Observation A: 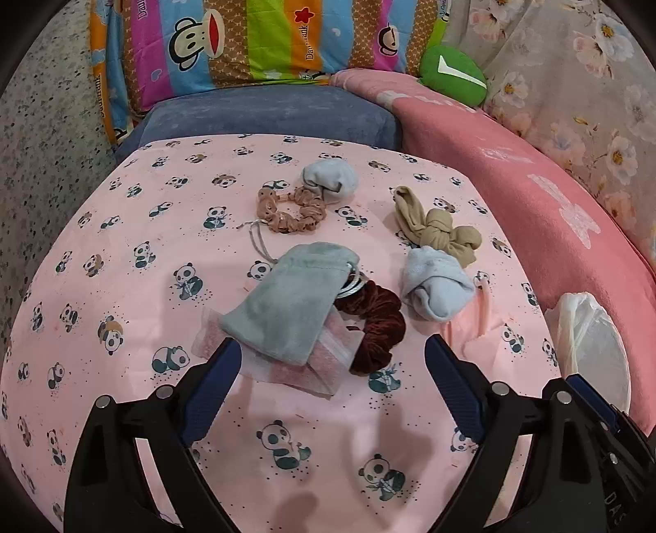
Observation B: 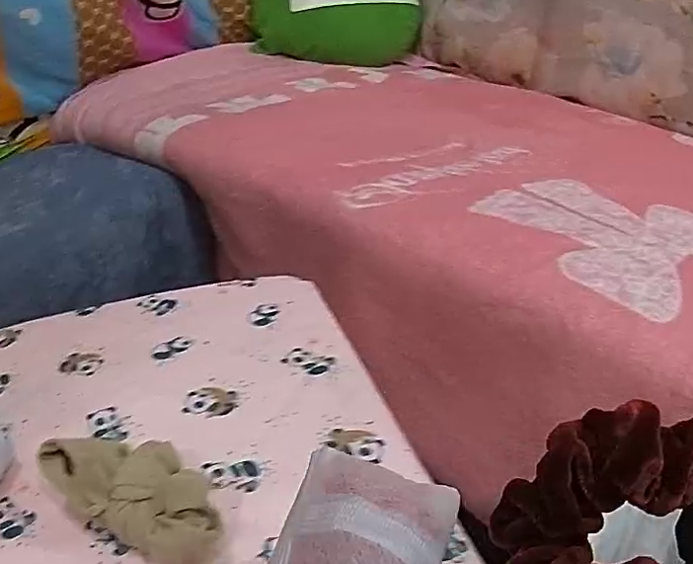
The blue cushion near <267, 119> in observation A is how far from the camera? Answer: 48.4 cm
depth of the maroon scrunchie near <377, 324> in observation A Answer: 17.4 cm
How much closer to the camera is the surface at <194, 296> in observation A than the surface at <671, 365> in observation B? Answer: 18.7 cm
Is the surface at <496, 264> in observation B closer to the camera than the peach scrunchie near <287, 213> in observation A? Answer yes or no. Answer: No
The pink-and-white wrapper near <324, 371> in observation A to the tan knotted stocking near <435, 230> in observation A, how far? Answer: 17.1 cm
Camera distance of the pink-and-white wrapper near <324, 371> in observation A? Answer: 14.2 cm
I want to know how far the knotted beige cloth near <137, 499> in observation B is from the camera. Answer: 27.1 cm
